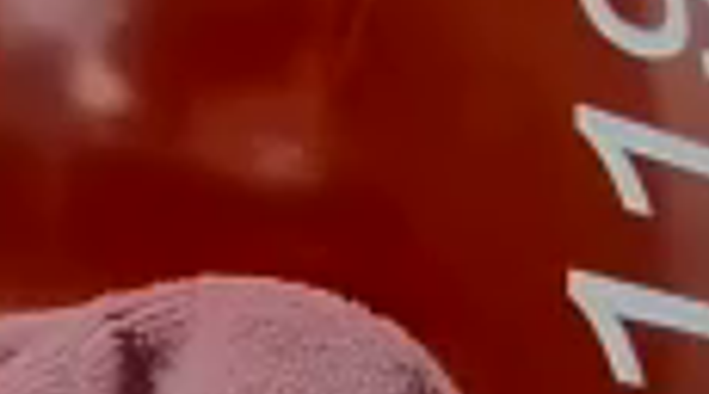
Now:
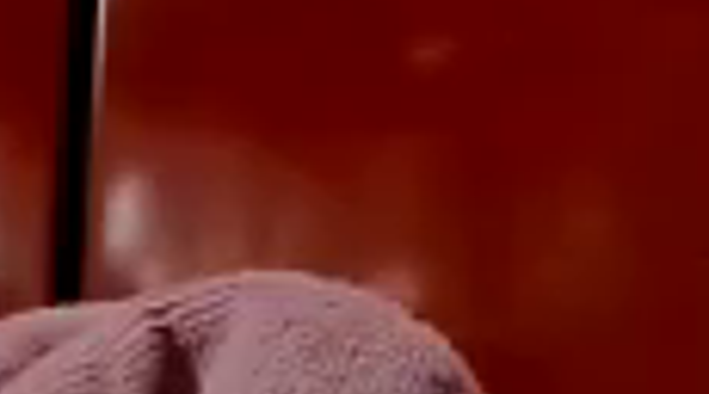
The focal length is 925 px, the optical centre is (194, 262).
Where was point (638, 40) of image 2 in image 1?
out of view
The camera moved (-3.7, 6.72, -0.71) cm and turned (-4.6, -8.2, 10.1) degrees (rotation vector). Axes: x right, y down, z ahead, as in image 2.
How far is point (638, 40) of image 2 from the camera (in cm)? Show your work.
In image 1: out of view, so can't triangulate
Depth ≈ 12.2 cm
